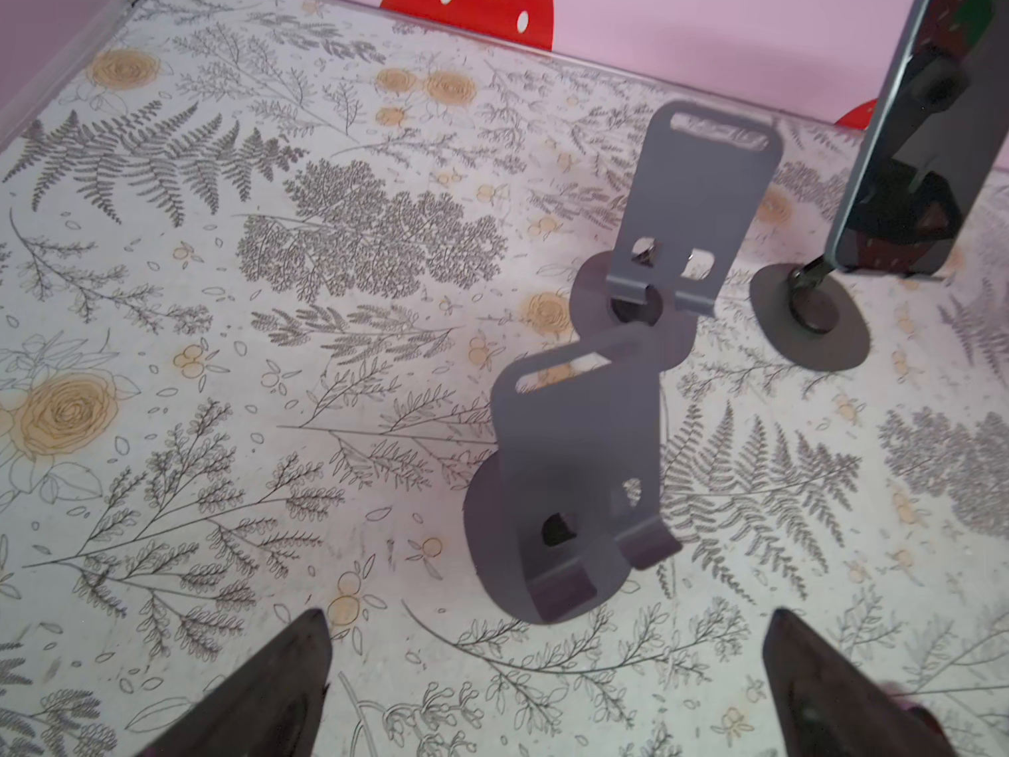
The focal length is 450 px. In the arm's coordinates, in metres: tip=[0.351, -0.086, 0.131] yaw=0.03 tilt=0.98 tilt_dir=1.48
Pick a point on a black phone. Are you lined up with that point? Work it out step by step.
Black phone: pixel (987, 13)
Going straight down, the gripper lands at: (501, 641)
Gap right in the picture ~ 0.189 m
Gap up in the picture ~ 0.219 m
Picture right, in the arm's axes = (cos(yaw), sin(yaw)) = (cos(0.03), sin(0.03)) = (1.000, 0.030)
Picture up, in the arm's axes = (-sin(yaw), cos(yaw)) = (-0.030, 1.000)
Move = gap right * picture right + gap up * picture up = 0.189 * (1.000, 0.030) + 0.219 * (-0.030, 1.000) = (0.182, 0.225) m
New position = tip + move = (0.351, -0.086) + (0.182, 0.225) = (0.533, 0.139) m
Distance to move = sqrt(0.182**2 + 0.225**2) = 0.289 m
Lined up (within 0.02 m)? 0.289 >= 0.02, so no
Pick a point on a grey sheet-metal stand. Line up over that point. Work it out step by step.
Grey sheet-metal stand: pixel (712, 154)
Going straight down, the gripper lands at: (501, 641)
Gap right in the picture ~ 0.075 m
Gap up in the picture ~ 0.170 m
Picture right, in the arm's axes = (cos(yaw), sin(yaw)) = (cos(0.03), sin(0.03)) = (1.000, 0.030)
Picture up, in the arm's axes = (-sin(yaw), cos(yaw)) = (-0.030, 1.000)
Move = gap right * picture right + gap up * picture up = 0.075 * (1.000, 0.030) + 0.170 * (-0.030, 1.000) = (0.070, 0.172) m
New position = tip + move = (0.351, -0.086) + (0.070, 0.172) = (0.421, 0.086) m
Distance to move = sqrt(0.070**2 + 0.172**2) = 0.186 m
Lined up before the move (within 0.02 m)? 0.186 >= 0.02, so no
